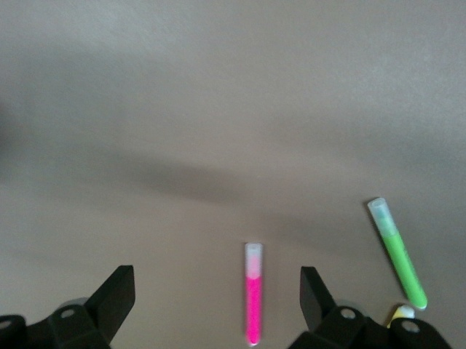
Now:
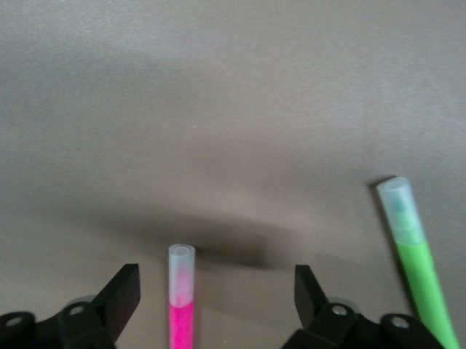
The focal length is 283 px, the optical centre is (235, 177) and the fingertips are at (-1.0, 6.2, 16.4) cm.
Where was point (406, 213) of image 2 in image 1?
[386, 218]
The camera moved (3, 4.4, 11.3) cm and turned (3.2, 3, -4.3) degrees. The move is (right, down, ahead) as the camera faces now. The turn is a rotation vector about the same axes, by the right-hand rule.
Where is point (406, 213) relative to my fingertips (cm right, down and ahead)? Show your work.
In image 1: (386, 218)
Lens distortion: small
Corrected for the turn = (386, 218) rotated by (-3.2, -3, 4.3) degrees = (365, 244)
Shift in x = 365 − 406 = -41 px
Pixels from centre = 365 − 235 = 130 px
Depth = (focal length × move right − pixels from centre × move ahead) ÷ shift = (283 × 3 − 130 × 11.3) ÷ (-41) = (849 − 1469) ÷ (-41) = -620 ÷ (-41) = 15.1 cm
Right of the camera = (x − centre x) × depth ÷ focal length = (406 − 235) × 15.1 ÷ 283 = 9.1 cm
Down from the camera = (y − centre y) × depth ÷ focal length = (213 − 177) × 15.1 ÷ 283 = 1.9 cm
Offset = (right, down, depth) − fingertips = (9.1, 1.9, 15.1) − (-1.0, 6.2, 16.4) = (10.1, -4.3, -1.3) cm
Between the fingers? no
